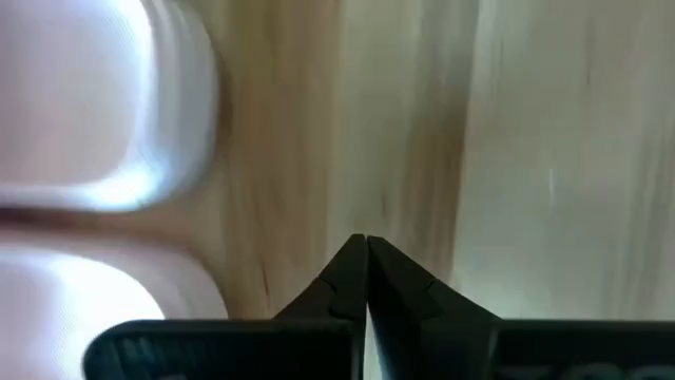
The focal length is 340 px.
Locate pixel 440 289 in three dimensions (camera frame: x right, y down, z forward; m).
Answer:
(0.020, 0.020, 0.069)

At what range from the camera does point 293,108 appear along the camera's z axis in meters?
0.123

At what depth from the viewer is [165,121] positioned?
0.122 meters

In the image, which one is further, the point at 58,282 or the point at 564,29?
the point at 58,282

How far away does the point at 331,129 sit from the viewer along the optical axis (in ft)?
0.394

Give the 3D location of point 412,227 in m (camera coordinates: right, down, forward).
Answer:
(0.025, 0.012, 0.115)

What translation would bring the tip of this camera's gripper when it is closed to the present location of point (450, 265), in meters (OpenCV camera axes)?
(0.027, 0.005, 0.004)

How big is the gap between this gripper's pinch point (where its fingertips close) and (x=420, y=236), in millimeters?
18

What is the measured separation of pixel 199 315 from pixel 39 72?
0.368ft

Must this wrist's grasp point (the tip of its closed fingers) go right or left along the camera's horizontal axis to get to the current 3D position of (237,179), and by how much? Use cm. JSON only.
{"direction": "left", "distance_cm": 4.9}

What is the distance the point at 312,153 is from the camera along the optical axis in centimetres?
12.2

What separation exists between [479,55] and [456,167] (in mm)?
36

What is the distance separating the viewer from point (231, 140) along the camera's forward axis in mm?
128

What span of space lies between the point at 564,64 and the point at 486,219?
5.2 cm

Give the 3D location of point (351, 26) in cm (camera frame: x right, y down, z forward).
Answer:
(0.4, -5.7, 11.6)

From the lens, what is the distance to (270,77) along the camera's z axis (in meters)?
0.123

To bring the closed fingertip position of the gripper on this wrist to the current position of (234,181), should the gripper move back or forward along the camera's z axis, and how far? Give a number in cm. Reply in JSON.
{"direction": "forward", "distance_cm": 2.0}

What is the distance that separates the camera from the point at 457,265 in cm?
11.3

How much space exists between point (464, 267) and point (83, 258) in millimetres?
144

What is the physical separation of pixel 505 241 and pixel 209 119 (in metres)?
0.111

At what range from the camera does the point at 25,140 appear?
135mm

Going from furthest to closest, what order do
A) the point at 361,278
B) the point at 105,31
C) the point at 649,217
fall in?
the point at 105,31
the point at 649,217
the point at 361,278

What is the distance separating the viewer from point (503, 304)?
110 millimetres

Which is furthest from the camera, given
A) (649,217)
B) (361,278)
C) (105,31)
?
(105,31)

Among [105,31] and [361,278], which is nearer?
[361,278]

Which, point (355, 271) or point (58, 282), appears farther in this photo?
point (58, 282)

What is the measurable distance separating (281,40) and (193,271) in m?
0.093
